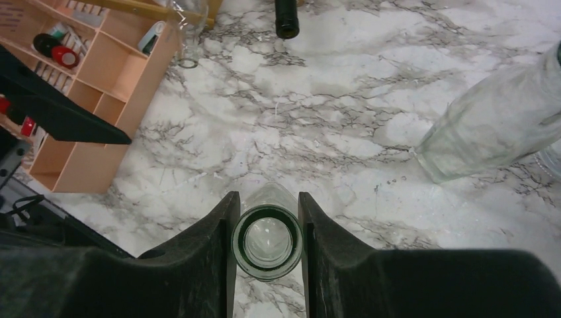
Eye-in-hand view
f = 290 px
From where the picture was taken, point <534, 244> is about 12.3 inches away.
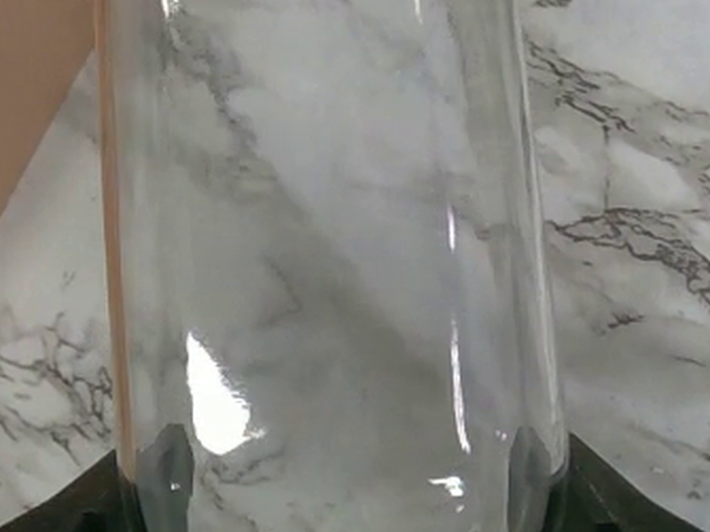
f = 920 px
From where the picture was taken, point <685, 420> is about 8.3 inches away.
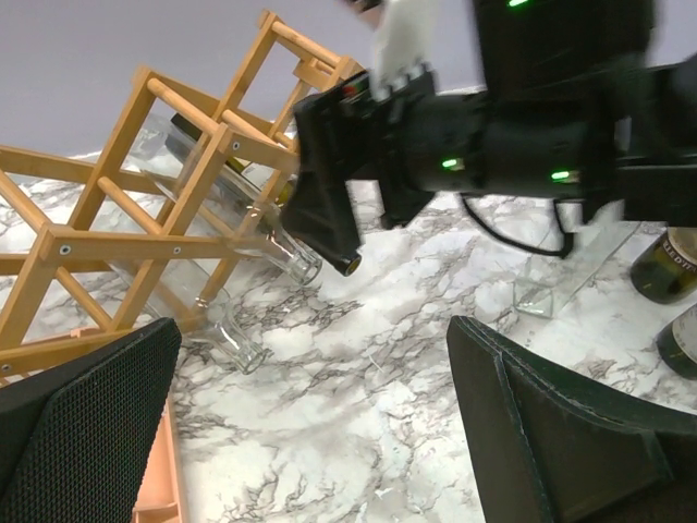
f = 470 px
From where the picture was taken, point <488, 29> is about 7.9 inches away.
